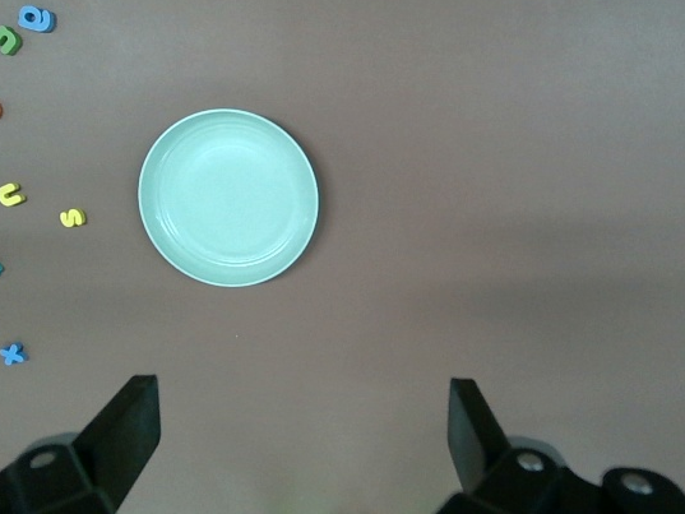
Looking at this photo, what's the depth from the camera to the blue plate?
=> Approx. 56.2 cm.
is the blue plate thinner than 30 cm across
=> Yes.
